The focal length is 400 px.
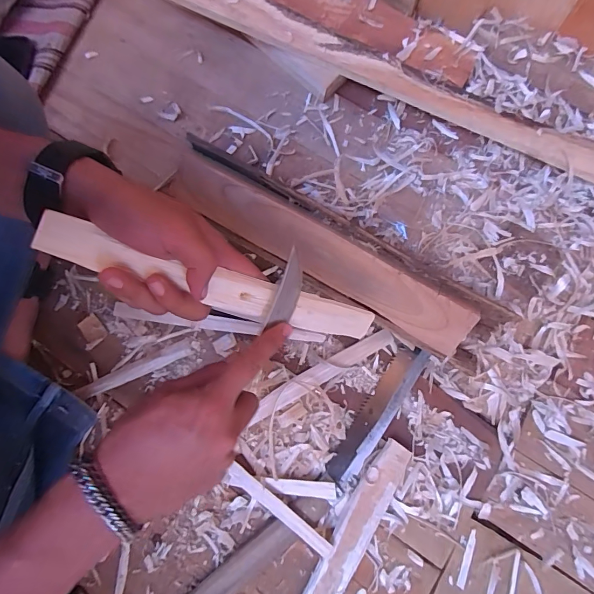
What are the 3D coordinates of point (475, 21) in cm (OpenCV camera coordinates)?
(24.0, -37.1, 53.9)

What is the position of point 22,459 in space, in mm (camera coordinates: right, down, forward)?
(-263, 156, 384)

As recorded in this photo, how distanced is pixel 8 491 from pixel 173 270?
0.278m

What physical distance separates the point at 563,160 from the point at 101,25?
2.188ft

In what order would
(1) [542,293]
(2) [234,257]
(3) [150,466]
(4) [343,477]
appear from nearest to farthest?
(3) [150,466] < (2) [234,257] < (4) [343,477] < (1) [542,293]

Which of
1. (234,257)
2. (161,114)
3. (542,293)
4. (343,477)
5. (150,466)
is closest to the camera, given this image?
(150,466)

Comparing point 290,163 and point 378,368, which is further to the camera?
point 290,163

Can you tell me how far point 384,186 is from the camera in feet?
1.727

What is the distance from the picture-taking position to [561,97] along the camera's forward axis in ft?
1.779

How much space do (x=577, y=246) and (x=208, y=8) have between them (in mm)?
564

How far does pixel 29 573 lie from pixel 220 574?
0.253 metres

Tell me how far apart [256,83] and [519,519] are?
2.109 ft

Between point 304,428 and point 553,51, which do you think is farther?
point 553,51

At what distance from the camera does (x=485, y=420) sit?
470 millimetres

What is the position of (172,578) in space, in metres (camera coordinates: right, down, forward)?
(-0.137, 0.310, 0.440)

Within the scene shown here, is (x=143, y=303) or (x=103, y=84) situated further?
(x=103, y=84)

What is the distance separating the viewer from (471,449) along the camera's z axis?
18.11 inches

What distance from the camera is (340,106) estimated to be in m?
0.557

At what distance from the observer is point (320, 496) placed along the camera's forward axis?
0.435 m

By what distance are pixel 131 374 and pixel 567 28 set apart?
71.1 cm

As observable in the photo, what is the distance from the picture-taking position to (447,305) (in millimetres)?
431

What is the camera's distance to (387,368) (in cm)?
48.0

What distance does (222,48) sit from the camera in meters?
0.574
